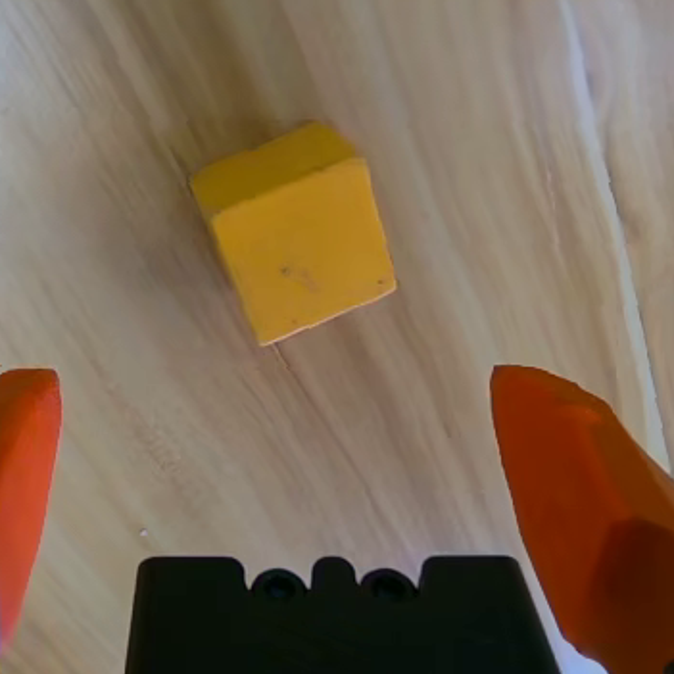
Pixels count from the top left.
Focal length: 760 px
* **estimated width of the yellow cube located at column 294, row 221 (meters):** 0.041
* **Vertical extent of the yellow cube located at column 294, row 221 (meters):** 0.039
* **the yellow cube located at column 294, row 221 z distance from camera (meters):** 0.186
